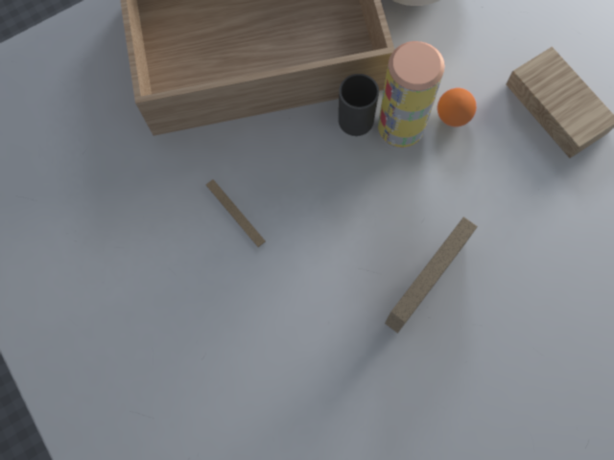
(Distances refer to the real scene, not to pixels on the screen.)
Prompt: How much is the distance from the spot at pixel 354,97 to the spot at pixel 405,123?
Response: About 8.6 centimetres

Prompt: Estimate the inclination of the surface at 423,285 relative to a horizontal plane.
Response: About 0°

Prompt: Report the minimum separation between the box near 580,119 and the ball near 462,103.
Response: About 5.4 centimetres

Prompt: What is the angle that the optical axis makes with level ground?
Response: About 72°

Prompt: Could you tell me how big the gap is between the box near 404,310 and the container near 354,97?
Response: About 15.0 centimetres

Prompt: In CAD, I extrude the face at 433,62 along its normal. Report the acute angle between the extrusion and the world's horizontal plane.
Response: About 90°

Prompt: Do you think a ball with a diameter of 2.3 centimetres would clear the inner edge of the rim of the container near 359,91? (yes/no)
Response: Yes

